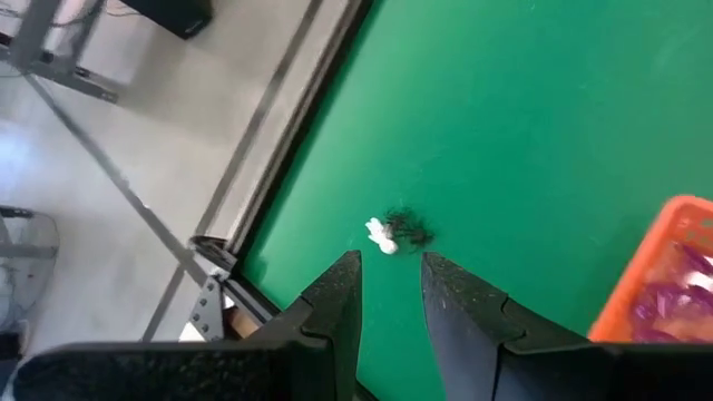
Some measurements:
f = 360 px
the small white trinket along-axis offset from the fingertips - 0.201 m
the orange tray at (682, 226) fingertip range - 0.201 m
